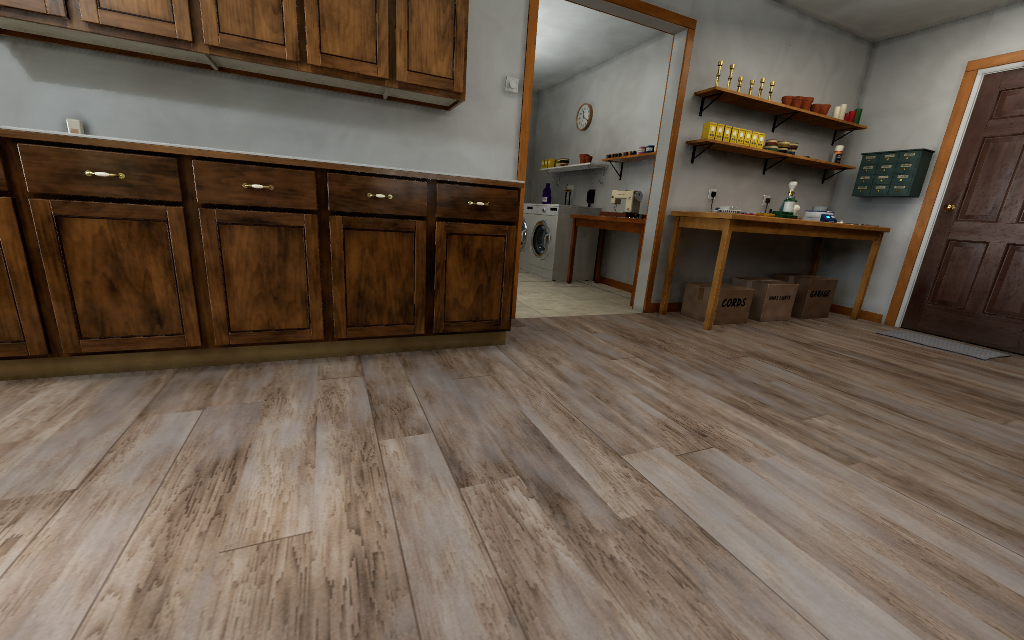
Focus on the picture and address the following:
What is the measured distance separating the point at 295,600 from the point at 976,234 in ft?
15.781

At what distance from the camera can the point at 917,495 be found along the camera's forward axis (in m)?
1.250

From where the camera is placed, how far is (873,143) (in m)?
3.706

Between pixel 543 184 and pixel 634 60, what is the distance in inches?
82.53

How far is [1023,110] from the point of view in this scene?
2.920m

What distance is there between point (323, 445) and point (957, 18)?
17.255 feet

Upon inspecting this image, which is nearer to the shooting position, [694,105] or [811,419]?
[811,419]

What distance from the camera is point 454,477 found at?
1.176m

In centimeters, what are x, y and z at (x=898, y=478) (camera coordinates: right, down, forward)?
(126.3, 51.8, 133.2)

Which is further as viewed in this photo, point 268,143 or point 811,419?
point 268,143

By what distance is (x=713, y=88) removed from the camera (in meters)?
2.897

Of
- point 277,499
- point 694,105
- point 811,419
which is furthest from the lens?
point 694,105

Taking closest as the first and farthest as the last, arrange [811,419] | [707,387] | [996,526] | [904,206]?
[996,526], [811,419], [707,387], [904,206]

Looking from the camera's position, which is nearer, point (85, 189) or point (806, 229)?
point (85, 189)

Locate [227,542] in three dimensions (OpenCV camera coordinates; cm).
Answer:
(-63.1, 49.4, 90.4)

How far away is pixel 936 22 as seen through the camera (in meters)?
3.258

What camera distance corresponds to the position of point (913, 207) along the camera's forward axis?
11.391ft

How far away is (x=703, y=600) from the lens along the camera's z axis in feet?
2.786

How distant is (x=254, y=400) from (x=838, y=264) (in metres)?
4.922

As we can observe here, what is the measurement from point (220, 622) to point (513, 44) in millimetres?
2838

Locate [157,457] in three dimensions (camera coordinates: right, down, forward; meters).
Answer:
(-1.016, 0.394, 1.168)

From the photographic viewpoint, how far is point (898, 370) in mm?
2422

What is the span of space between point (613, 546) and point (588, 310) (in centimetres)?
250.7
